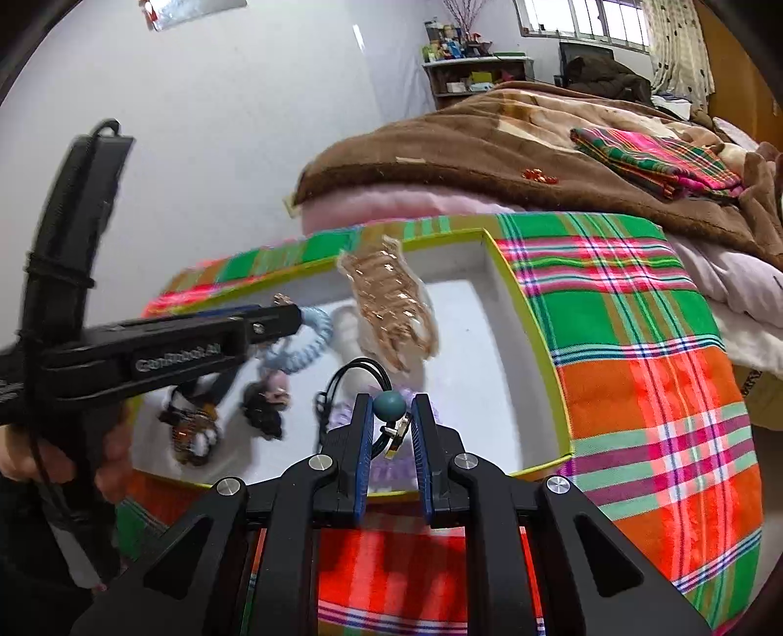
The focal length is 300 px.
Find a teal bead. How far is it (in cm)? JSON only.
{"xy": [390, 407], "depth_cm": 12.1}
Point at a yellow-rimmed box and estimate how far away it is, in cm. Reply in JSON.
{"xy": [490, 383], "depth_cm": 14.7}
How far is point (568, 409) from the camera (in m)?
0.12
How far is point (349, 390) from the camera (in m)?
0.17
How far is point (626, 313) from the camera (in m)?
0.15
